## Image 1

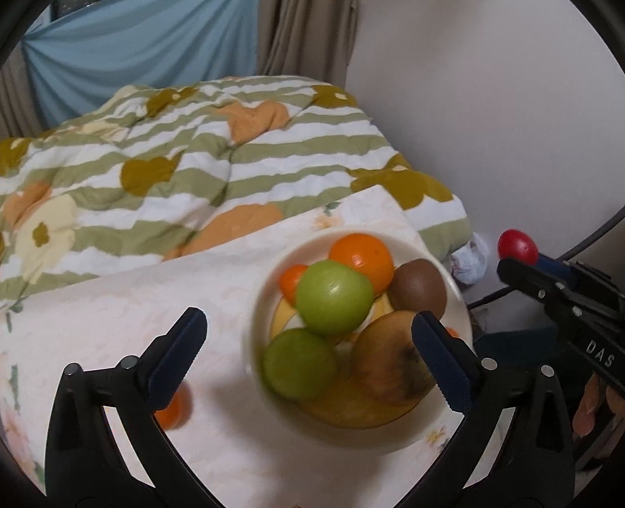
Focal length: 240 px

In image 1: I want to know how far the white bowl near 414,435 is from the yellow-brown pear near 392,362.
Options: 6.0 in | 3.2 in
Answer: 3.2 in
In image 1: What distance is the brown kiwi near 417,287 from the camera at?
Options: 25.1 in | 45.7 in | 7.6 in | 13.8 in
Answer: 7.6 in
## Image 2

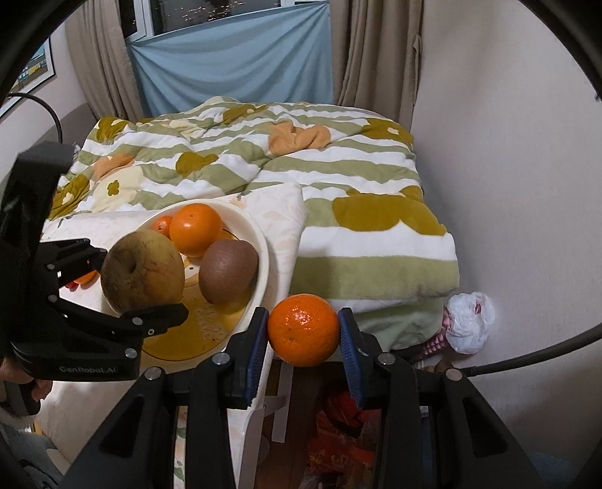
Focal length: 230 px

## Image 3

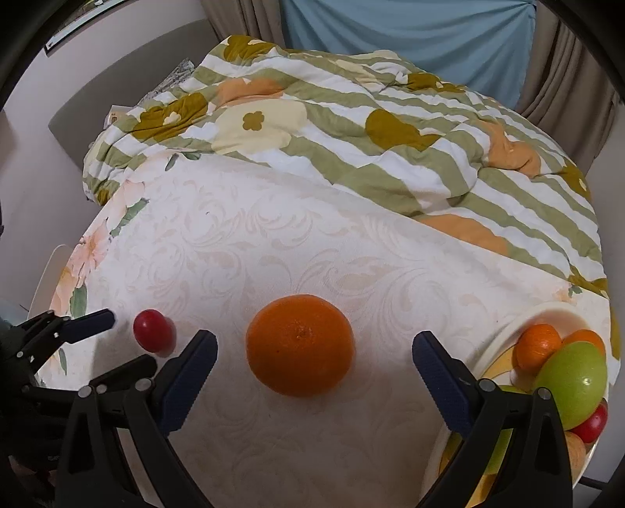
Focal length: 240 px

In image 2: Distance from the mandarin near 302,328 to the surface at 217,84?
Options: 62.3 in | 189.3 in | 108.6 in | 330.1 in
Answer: 62.3 in
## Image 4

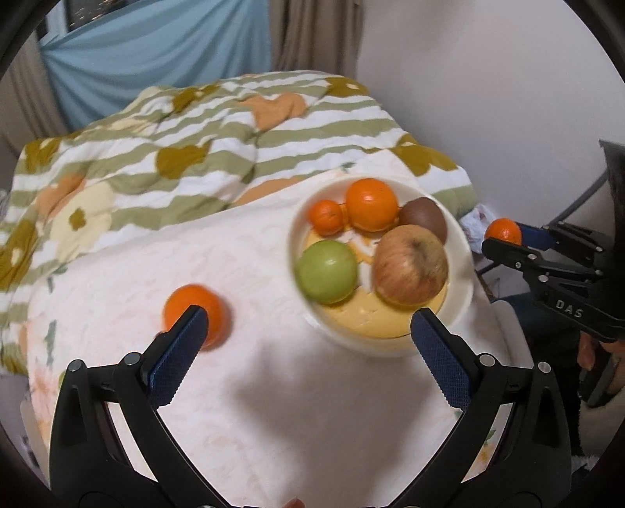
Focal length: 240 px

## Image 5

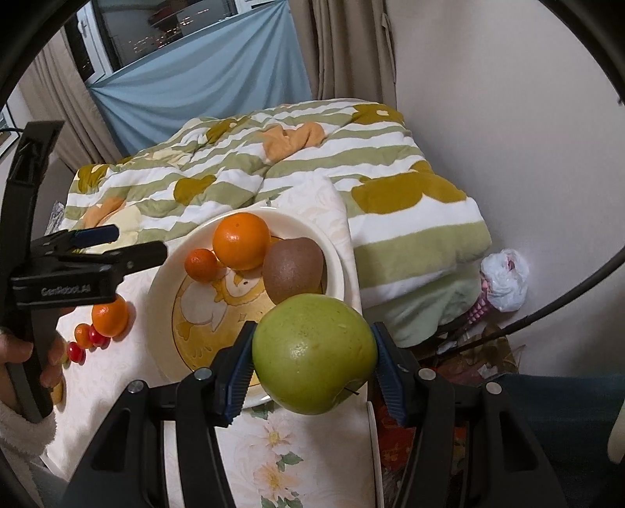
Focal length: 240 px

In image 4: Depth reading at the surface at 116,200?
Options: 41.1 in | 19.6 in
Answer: 19.6 in
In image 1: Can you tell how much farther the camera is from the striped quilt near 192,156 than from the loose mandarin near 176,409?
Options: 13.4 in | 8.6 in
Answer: 13.4 in
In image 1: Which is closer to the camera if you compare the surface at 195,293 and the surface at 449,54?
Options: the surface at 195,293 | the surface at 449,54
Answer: the surface at 195,293
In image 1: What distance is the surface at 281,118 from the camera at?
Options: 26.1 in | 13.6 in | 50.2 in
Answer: 26.1 in
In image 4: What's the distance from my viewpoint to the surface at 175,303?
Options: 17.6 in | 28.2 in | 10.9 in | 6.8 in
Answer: 6.8 in
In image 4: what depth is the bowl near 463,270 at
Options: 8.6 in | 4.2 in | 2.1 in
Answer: 8.6 in
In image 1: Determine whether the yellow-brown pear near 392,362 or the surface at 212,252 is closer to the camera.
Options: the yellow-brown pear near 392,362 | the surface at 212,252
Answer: the yellow-brown pear near 392,362
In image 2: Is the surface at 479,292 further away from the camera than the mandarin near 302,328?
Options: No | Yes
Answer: Yes
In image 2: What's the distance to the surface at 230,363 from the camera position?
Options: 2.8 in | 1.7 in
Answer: 2.8 in
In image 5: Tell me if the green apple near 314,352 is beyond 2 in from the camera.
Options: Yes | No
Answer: Yes
